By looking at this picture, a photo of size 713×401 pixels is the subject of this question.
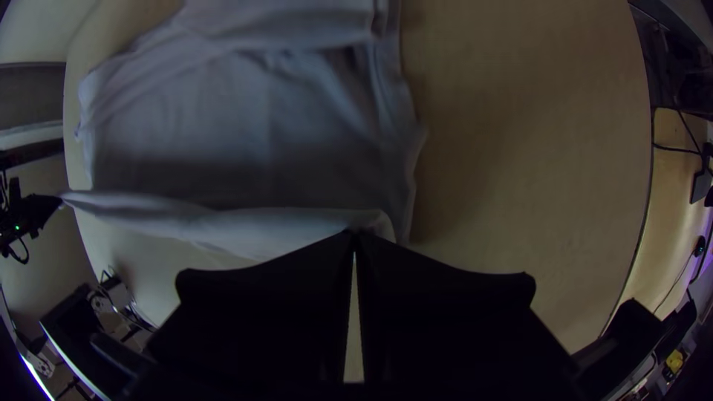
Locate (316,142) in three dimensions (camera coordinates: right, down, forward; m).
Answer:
(-0.032, -0.022, 0.205)

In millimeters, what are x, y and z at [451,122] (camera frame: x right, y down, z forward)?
(74, -37, 186)

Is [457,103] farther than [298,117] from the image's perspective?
No

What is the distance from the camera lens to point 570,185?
17.3 centimetres

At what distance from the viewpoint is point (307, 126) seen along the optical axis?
204 mm

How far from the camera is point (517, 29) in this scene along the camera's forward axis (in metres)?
0.16

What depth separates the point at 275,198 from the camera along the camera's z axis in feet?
0.73

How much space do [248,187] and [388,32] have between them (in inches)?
7.23

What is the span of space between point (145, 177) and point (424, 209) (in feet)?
1.10

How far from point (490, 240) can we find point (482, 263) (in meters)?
0.02

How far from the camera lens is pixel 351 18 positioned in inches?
6.40

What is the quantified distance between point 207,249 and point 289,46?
0.22 meters

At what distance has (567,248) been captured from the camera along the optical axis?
0.18 metres

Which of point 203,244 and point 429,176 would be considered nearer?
point 429,176

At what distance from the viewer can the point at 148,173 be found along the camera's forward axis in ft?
0.83

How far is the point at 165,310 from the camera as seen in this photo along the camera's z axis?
0.32 m

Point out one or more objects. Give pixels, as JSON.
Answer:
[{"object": "t-shirt", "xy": [246, 223]}]
